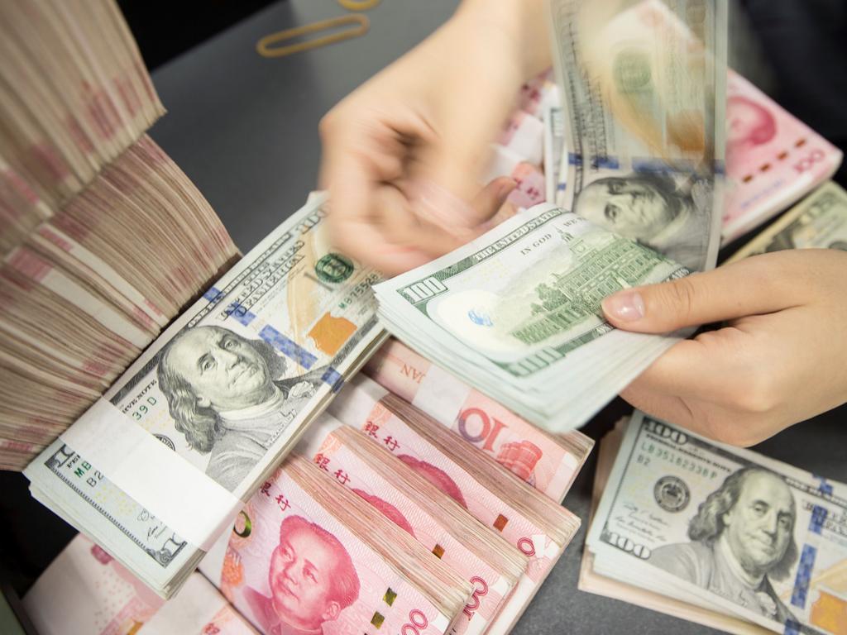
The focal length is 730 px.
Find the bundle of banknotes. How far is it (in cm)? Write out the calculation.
Pixel: (214, 404)
Edges: (93, 537), (343, 255)
Apparent size = sqrt((343 - 93)**2 + (537 - 255)**2) = 377 px
Real size ~ 12.8 cm
Distance = focal length * real size / apparent size = 730 * 12.8 / 377 = 24.8 cm
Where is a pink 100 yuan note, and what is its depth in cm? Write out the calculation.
Pixel: (481, 420)
Edges: (375, 355), (574, 476)
Apparent size = sqrt((574 - 375)**2 + (476 - 355)**2) = 233 px
Real size ~ 8.5 cm
Distance = focal length * real size / apparent size = 730 * 8.5 / 233 = 26.6 cm
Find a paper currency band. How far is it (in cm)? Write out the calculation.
Pixel: (153, 475)
Edges: (78, 419), (224, 529)
Apparent size = sqrt((224 - 78)**2 + (529 - 419)**2) = 183 px
Real size ~ 6.0 cm
Distance = focal length * real size / apparent size = 730 * 6.0 / 183 = 23.9 cm
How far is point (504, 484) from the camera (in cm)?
25.3
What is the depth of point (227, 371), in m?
0.251
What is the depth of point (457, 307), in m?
0.234
